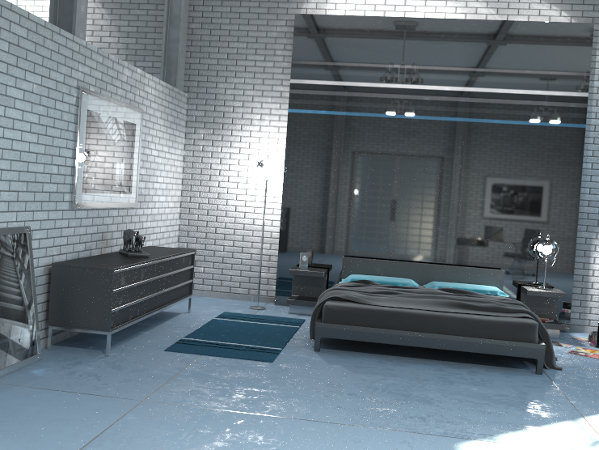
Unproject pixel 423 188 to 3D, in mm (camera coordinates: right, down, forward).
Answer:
(1451, -421, 8381)

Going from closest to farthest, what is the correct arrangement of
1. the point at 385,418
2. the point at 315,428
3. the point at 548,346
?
the point at 315,428
the point at 385,418
the point at 548,346

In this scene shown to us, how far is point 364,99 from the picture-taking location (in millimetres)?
8441

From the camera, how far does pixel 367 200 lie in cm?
847

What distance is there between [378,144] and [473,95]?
3.96ft

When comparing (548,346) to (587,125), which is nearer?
(548,346)

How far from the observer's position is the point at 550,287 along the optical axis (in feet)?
26.3

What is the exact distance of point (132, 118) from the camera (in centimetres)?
709

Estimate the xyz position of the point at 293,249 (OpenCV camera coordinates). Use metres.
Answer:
(-0.07, 0.29, 8.60)

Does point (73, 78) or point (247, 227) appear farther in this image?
point (247, 227)

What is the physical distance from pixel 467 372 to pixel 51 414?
3.32 meters

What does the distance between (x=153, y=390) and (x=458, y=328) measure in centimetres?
270

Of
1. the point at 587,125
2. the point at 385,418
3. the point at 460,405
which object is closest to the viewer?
the point at 385,418

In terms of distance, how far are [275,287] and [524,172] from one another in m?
3.22

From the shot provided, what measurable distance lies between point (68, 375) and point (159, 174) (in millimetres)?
3531

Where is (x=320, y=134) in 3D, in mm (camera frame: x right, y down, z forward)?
(250, -1074, 8523)

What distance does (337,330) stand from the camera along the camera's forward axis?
20.3 feet

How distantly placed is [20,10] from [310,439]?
3.45 meters

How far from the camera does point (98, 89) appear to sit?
20.5 ft

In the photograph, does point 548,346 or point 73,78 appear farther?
point 548,346

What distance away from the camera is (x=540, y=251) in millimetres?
7918

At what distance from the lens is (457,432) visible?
4.31m

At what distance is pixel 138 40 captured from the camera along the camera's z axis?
352 inches
